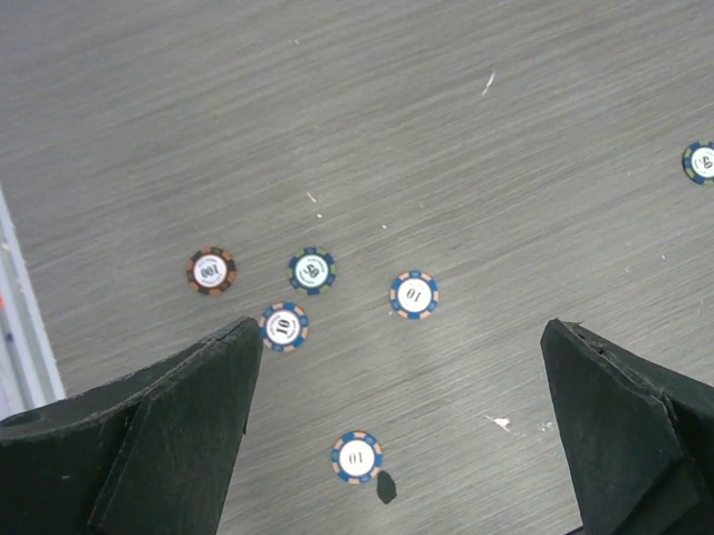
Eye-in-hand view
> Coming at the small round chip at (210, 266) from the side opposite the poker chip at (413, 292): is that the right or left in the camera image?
left
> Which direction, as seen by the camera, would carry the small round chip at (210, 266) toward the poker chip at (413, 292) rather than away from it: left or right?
right
